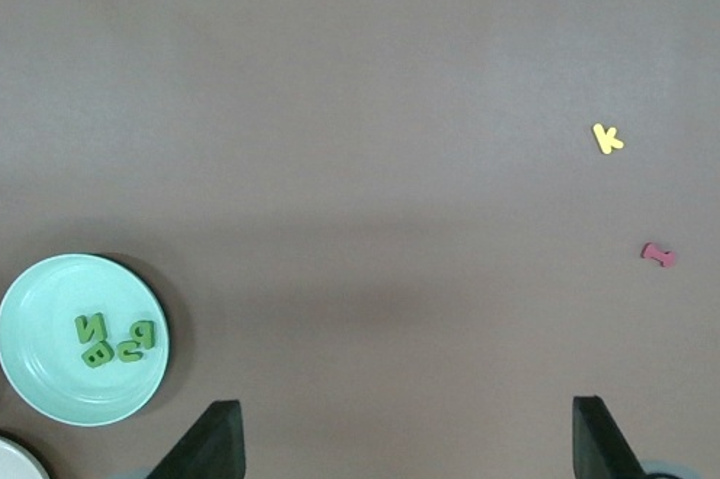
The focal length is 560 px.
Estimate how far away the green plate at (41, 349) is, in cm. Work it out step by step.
True size ≈ 19.5 cm
Opposite edges: (56, 418), (109, 259)
Apparent size = √((109 - 56)² + (418 - 259)²) = 168 px
Distance from the camera = focal length × true size / apparent size = 560 × 19.5 / 168 = 65.0 cm
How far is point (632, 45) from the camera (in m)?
0.59
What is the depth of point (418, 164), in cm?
61.1
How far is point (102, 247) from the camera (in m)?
0.64
